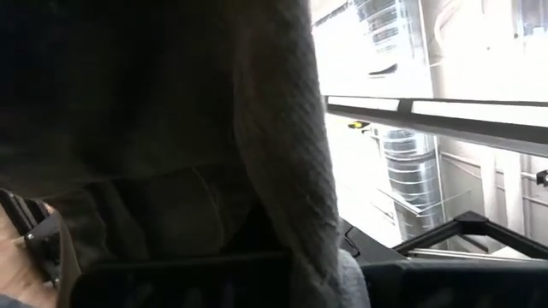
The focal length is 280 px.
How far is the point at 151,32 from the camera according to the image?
89mm

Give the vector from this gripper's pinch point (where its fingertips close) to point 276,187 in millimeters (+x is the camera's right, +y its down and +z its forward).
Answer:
(-10, -11, -36)

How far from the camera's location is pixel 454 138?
1388mm

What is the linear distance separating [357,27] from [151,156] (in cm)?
269.6

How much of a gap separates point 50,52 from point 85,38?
1.2cm

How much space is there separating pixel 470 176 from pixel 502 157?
0.419 meters

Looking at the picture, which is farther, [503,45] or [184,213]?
[503,45]

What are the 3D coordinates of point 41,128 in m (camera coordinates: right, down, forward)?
(-0.080, -0.010, 0.094)

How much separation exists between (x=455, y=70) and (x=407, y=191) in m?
1.173

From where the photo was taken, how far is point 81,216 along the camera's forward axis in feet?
0.362

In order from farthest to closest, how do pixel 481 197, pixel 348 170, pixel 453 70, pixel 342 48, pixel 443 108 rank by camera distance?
pixel 348 170 → pixel 342 48 → pixel 481 197 → pixel 453 70 → pixel 443 108

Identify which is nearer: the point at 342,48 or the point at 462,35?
the point at 462,35

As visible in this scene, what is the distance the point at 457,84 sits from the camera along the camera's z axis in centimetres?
198.1

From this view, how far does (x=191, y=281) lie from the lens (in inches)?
1.36

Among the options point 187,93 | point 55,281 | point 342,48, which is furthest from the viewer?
point 342,48

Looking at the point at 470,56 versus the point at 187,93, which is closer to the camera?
the point at 187,93

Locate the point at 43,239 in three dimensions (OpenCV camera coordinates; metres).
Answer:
(-0.474, 0.170, 0.559)

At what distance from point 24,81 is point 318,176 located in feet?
0.318

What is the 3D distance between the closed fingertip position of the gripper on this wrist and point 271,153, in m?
0.043

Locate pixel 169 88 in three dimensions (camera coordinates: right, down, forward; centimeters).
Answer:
(-3.7, -2.4, 9.6)

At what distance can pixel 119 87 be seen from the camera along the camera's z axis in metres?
0.095

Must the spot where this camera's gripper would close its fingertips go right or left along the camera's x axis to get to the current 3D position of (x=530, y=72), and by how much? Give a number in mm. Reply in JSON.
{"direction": "right", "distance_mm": 1460}

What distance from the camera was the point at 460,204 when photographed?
249.3 cm

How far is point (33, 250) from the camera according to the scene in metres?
0.549

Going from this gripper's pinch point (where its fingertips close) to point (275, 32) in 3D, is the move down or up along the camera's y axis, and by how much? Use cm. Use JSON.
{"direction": "up", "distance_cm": 4.9}

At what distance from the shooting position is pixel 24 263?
53.0 cm

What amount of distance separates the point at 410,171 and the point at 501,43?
1.224 meters
